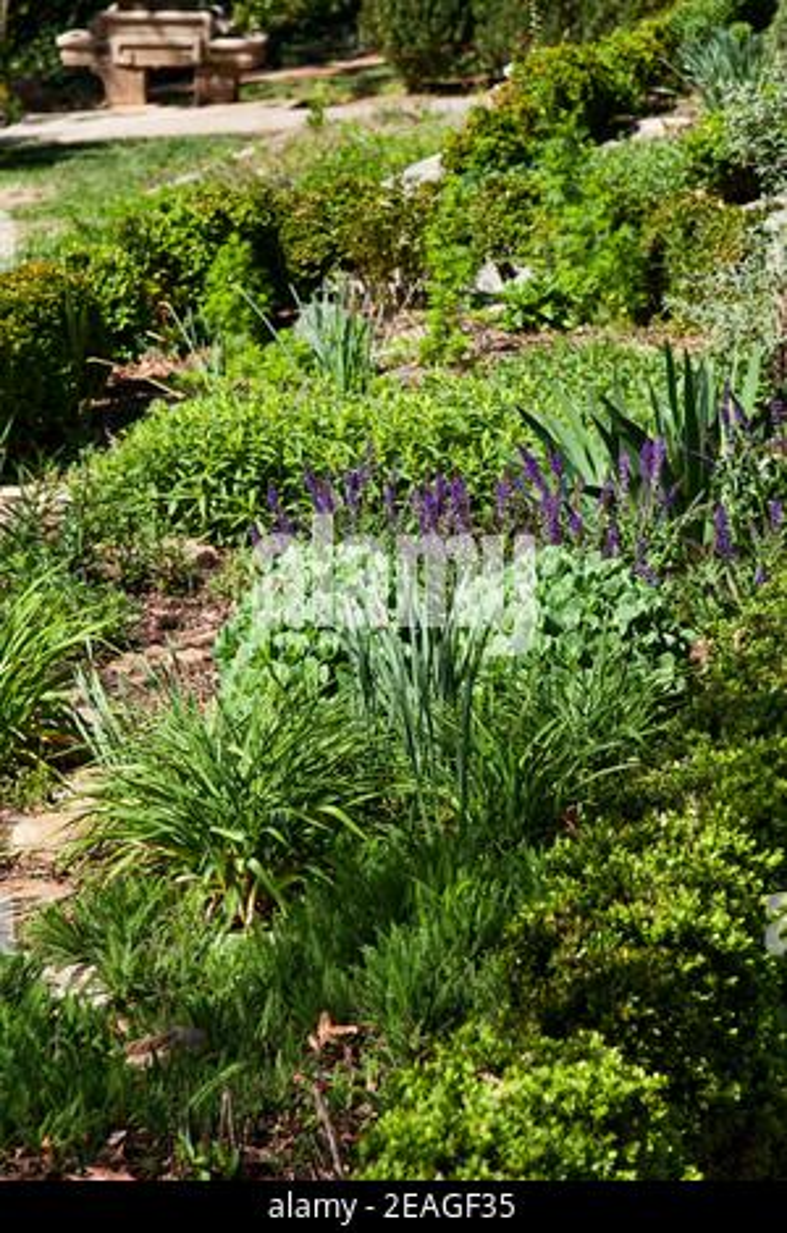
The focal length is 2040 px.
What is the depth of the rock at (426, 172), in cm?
1263.3
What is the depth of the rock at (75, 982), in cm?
424.4
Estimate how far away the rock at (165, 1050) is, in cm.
388.2
